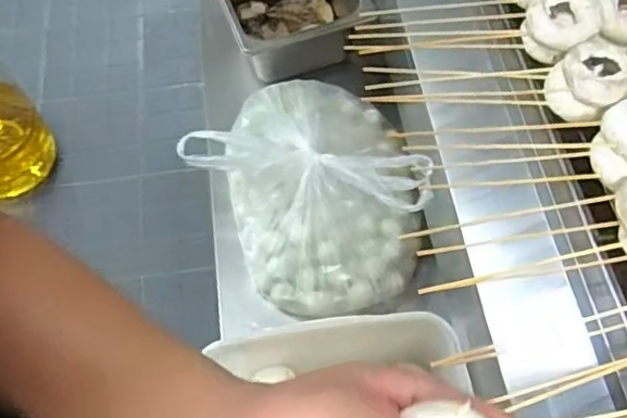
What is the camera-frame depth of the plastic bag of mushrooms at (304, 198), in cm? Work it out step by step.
Edges: (262, 87), (386, 302)
Real size parallel to the image plane ≈ 26.8 cm
Apparent size = √((386 − 262)² + (302 − 87)²) = 248 px
Focal length ≈ 620 px
Depth = focal length × real size / apparent size = 620 × 26.8 / 248 = 67.0 cm
